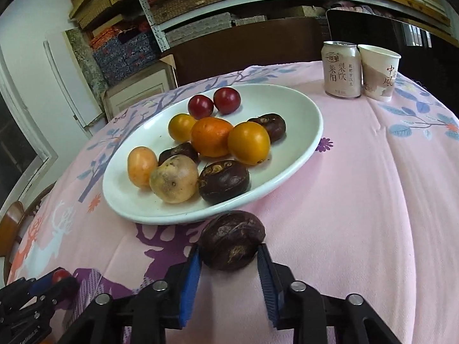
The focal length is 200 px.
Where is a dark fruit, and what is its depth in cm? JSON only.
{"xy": [229, 240], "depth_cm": 11.2}
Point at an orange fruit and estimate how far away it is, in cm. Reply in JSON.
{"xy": [210, 132], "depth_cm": 17.6}
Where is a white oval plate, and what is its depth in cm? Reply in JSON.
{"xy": [139, 205], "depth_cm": 17.8}
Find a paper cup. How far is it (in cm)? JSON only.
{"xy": [380, 86], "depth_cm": 19.4}
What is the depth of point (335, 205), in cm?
13.7
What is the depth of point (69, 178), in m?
0.33
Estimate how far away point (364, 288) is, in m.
0.09
